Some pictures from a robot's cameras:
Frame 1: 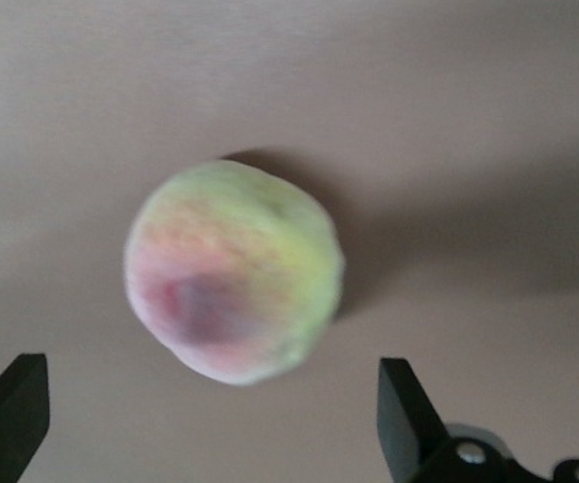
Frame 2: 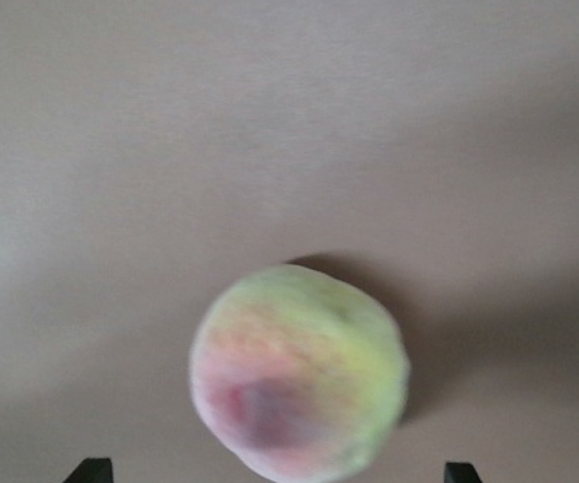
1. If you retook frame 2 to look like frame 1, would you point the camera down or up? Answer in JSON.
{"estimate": "down"}
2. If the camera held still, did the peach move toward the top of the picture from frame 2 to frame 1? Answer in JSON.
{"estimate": "yes"}
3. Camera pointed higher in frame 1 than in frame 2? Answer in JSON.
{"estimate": "no"}
